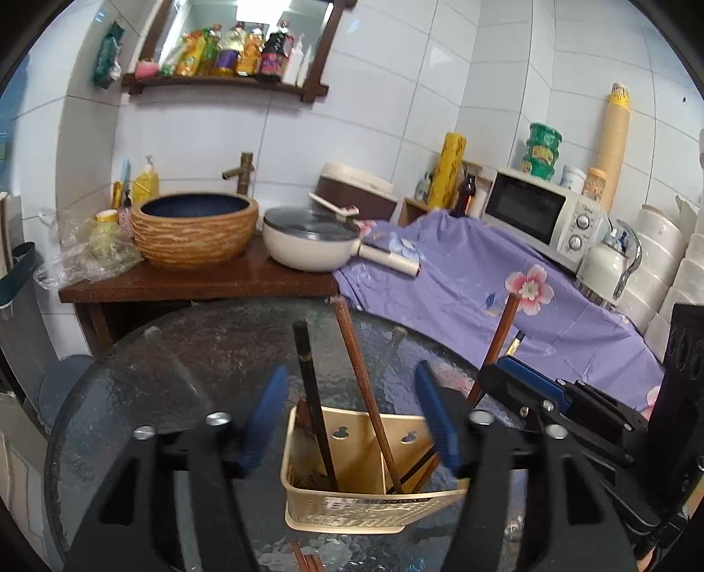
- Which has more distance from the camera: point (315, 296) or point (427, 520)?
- My answer is point (315, 296).
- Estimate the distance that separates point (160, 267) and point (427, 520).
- Around 760 millimetres, point to point.
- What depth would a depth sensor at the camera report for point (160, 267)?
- It's 571 millimetres away.
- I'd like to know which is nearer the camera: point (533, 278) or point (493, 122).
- The nearer one is point (533, 278).
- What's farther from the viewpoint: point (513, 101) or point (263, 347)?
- Point (513, 101) is the more distant one.
